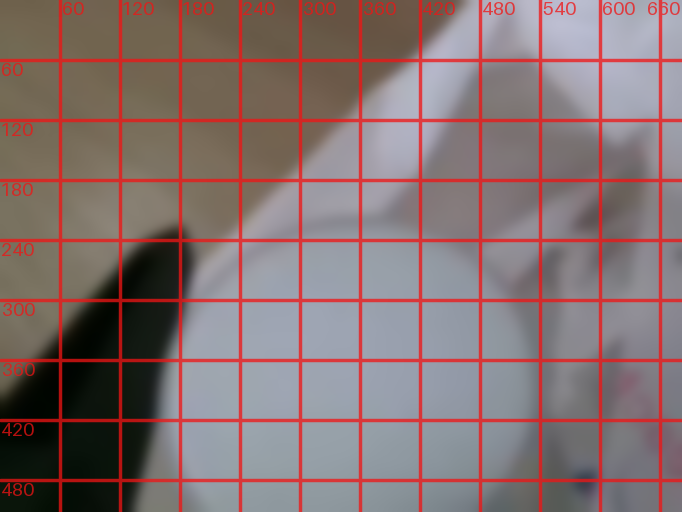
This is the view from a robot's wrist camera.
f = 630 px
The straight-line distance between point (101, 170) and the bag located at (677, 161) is 11.4 inches.
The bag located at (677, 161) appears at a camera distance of 9.1 inches.
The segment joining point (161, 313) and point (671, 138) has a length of 8.0 inches.
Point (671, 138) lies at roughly 9.0 inches from the camera.
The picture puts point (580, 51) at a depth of 9.2 inches.
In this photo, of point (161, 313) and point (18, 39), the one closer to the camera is point (161, 313).
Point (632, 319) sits 9.4 inches from the camera.
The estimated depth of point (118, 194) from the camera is 13.7 inches.
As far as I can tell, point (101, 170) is 14.2 inches from the camera.
